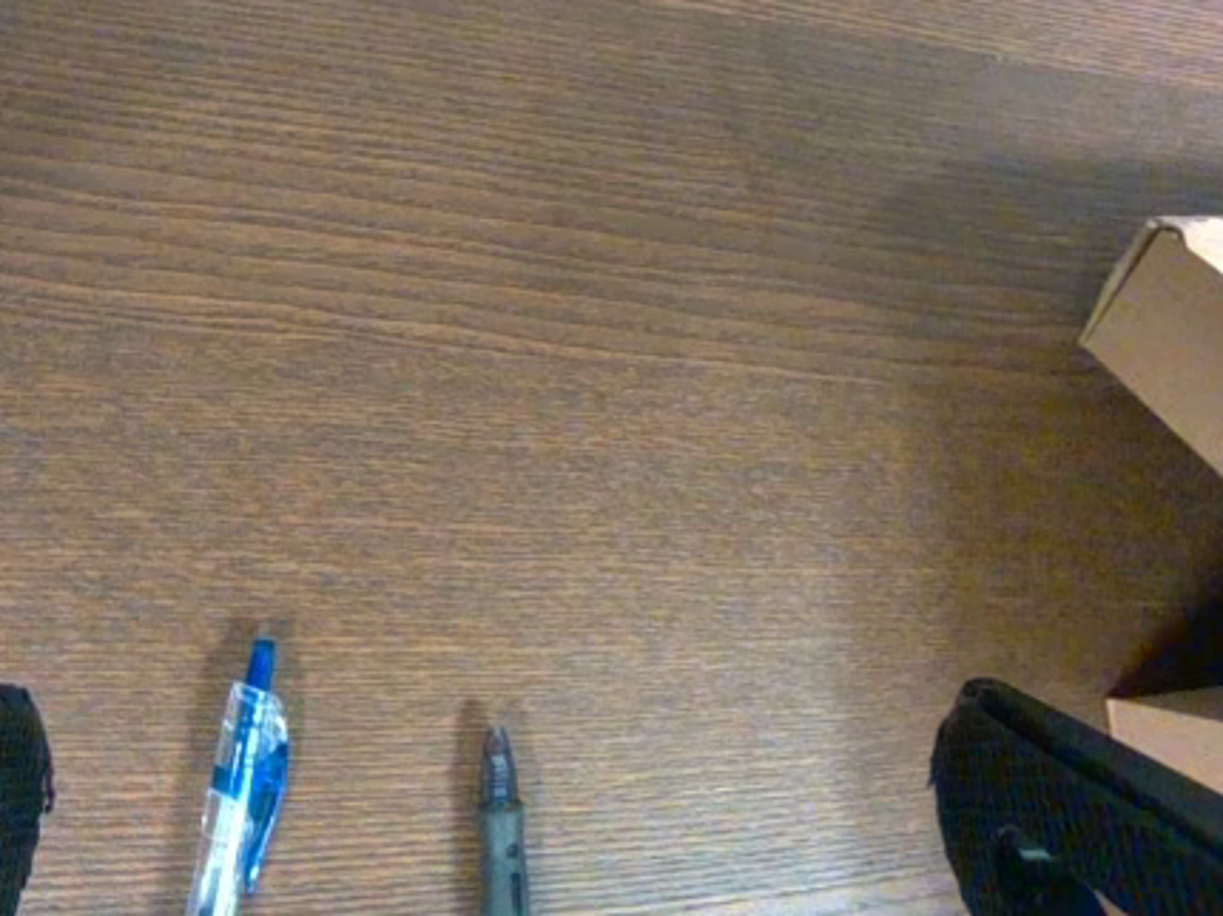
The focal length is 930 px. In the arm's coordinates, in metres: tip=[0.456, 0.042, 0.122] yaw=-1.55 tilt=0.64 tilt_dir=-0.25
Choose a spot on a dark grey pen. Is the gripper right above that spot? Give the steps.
Dark grey pen: at (499, 803)
Spot straight below the gripper: (393, 626)
Gap right in the picture ≈ 0.025 m
Gap up in the picture ≈ -0.041 m
Picture right, in the arm's axes = (cos(yaw), sin(yaw)) = (cos(-1.55), sin(-1.55)) = (0.021, -1.000)
Picture up, in the arm's axes = (-sin(yaw), cos(yaw)) = (1.000, 0.021)
Move = gap right × picture right + gap up × picture up = 0.025 × (0.021, -1.000) + (-0.041) × (1.000, 0.021) = (-0.040, -0.026) m
Goal = tip + move = (0.456, 0.042) + (-0.040, -0.026) = (0.416, 0.016) m
Distance to move = √((-0.040)² + (-0.026)²) = 0.048 m
Lined up (within 0.02 m)? 0.048 ≥ 0.02, so no
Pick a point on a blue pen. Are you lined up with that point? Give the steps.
Blue pen: at (248, 789)
Spot straight below the gripper: (393, 626)
Gap right in the picture ≈ -0.032 m
Gap up in the picture ≈ -0.034 m
Picture right, in the arm's axes = (cos(yaw), sin(yaw)) = (cos(-1.55), sin(-1.55)) = (0.021, -1.000)
Picture up, in the arm's axes = (-sin(yaw), cos(yaw)) = (1.000, 0.021)
Move = gap right × picture right + gap up × picture up = -0.032 × (0.021, -1.000) + (-0.034) × (1.000, 0.021) = (-0.035, 0.031) m
Goal = tip + move = (0.456, 0.042) + (-0.035, 0.031) = (0.421, 0.073) m
Distance to move = √((-0.035)² + 0.031²) = 0.047 m
Lined up (within 0.02 m)? 0.047 ≥ 0.02, so no
